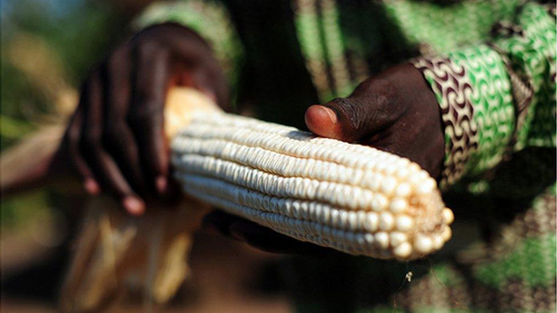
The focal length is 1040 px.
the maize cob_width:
57 mm.
